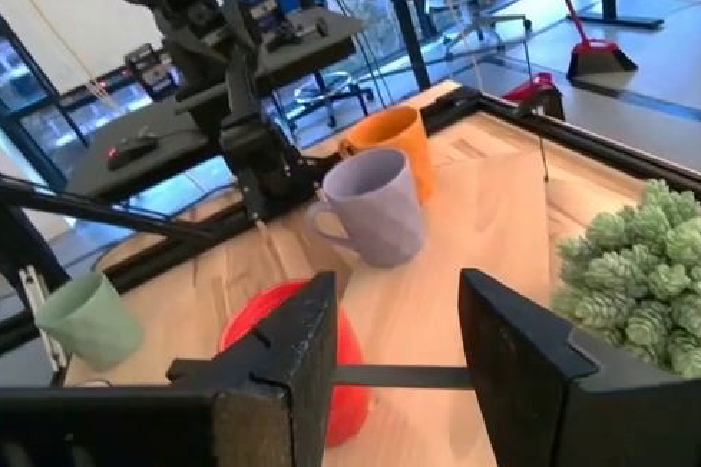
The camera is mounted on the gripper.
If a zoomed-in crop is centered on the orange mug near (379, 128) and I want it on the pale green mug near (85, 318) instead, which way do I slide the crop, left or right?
left
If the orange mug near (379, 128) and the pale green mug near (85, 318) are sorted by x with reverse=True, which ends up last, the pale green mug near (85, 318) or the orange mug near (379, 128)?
the pale green mug
